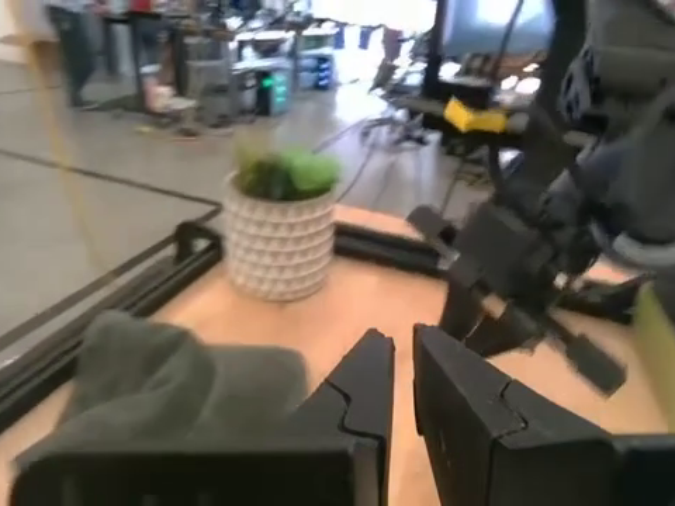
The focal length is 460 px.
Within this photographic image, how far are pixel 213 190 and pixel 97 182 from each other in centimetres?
75.9

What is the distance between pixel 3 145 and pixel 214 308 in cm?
399.8

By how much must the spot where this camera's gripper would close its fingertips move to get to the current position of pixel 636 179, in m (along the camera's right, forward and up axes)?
(0.132, 0.107, 0.056)

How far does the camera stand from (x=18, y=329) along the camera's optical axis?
1.760 metres

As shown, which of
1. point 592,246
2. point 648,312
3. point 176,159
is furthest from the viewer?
point 176,159

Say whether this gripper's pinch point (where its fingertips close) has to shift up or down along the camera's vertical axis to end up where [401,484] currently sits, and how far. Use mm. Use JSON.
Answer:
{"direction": "down", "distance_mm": 157}

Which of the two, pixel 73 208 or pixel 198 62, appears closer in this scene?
pixel 73 208

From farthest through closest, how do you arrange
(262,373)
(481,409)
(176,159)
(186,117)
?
(186,117)
(176,159)
(262,373)
(481,409)

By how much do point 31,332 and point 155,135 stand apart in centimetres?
277.6

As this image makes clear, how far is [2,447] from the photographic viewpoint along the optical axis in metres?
0.347

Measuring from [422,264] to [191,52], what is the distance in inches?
176.20

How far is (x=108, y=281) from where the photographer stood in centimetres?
208.9

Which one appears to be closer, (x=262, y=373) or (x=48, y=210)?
(x=262, y=373)

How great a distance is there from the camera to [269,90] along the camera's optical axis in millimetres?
4865

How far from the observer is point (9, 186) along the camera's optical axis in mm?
2931

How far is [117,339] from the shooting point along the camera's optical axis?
402 mm

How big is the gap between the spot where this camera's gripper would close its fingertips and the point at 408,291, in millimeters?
488

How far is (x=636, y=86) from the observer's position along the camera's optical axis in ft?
0.901

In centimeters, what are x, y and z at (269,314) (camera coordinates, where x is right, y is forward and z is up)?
(-7.7, 52.2, -7.0)

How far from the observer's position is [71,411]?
0.377 meters

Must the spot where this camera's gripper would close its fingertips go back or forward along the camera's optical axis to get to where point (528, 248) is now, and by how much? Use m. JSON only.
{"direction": "forward", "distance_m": 0.138}

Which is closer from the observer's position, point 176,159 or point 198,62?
point 176,159

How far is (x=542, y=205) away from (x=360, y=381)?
10.49 inches

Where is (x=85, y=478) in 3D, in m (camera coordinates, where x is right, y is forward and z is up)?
(-0.019, 0.035, -0.017)

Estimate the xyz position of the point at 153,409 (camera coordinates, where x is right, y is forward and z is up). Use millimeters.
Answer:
(-129, 323, -110)

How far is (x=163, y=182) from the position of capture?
10.515ft

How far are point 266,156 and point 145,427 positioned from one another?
0.291 m
